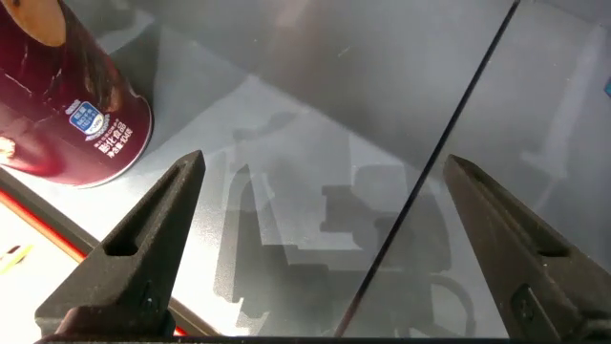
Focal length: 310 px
Please determine whether the can at pixel (66, 105) is closer to the camera than the surface at (219, 210). Answer in JSON. -> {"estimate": true}
Please give distance of the surface at (594, 276) from the can at pixel (66, 105). In meters, please. Answer in JSON. -> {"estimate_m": 0.179}
How far away does the surface at (340, 159) sit from the point where this was shot, in meters? Answer in JSON. -> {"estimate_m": 0.190}
Report the depth value at the surface at (594, 276). In meters, please. Answer in JSON. -> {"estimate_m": 0.069}
From this vantage point, how far off is the surface at (43, 87), in meters? Answer in JSON. -> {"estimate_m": 0.114}
